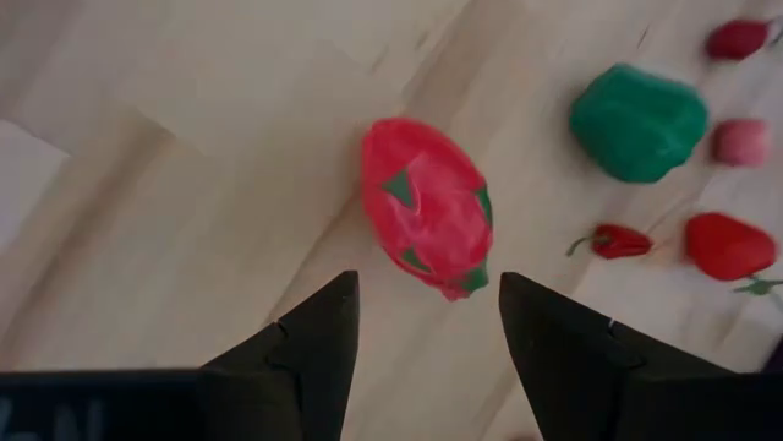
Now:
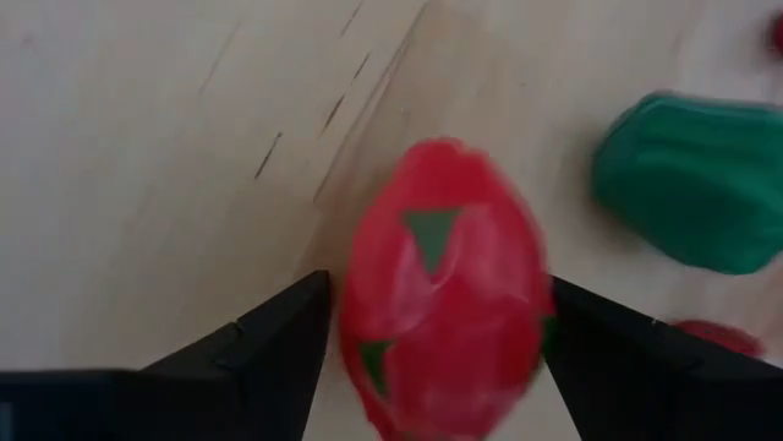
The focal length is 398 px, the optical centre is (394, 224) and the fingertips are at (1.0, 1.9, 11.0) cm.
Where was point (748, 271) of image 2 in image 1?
[652, 181]
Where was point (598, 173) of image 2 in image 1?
[575, 113]
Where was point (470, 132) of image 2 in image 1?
[497, 77]
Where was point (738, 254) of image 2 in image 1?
[646, 170]
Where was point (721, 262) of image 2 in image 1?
[636, 177]
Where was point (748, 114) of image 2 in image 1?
[666, 85]
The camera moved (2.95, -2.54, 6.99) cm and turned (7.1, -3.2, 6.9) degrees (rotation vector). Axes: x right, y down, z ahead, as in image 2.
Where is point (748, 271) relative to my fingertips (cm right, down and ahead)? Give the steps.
Match in image 1: (652, 181)
Lens distortion: small
Corrected for the turn = (652, 181) rotated by (-7.1, 3.2, -6.9) degrees = (677, 197)
Disparity in y = 197 - 271 = -74 px
Pixels from centre = 197 - 224 = -27 px
Depth = (focal length * move down - pixels from centre * move ahead) / disparity = (398 * (-2.54) - (-27) * 6.99) / (-74) = (-1010.92 - (-188.73)) / (-74) = -822.19 / (-74) = 11.1 cm
Right of the camera = (x - centre x) * depth / focal length = (748 - 394) * 11.1 / 398 = 9.9 cm
Down from the camera = (y - centre y) * depth / focal length = (271 - 224) * 11.1 / 398 = 1.3 cm
Offset = (right, down, depth) - fingertips = (9.9, 1.3, 11.1) - (1.0, 1.9, 11.0) = (8.9, -0.6, 0.1) cm
Would closing now pinch that exact spot? no
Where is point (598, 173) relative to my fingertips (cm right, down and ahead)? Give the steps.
Match in image 1: (575, 113)
Lens distortion: small
Corrected for the turn = (575, 113) rotated by (-7.1, 3.2, -6.9) degrees = (585, 140)
Disparity in y = 140 - 173 = -33 px
Pixels from centre = 140 - 224 = -84 px
Depth = (focal length * move down - pixels from centre * move ahead) / disparity = (398 * (-2.54) - (-84) * 6.99) / (-33) = (-1010.92 - (-587.16)) / (-33) = -423.76 / (-33) = 12.8 cm
Right of the camera = (x - centre x) * depth / focal length = (598 - 394) * 12.8 / 398 = 6.6 cm
Down from the camera = (y - centre y) * depth / focal length = (173 - 224) * 12.8 / 398 = -1.6 cm
Offset = (right, down, depth) - fingertips = (6.6, -1.6, 12.8) - (1.0, 1.9, 11.0) = (5.6, -3.5, 1.8) cm
Would closing now pinch that exact spot? no
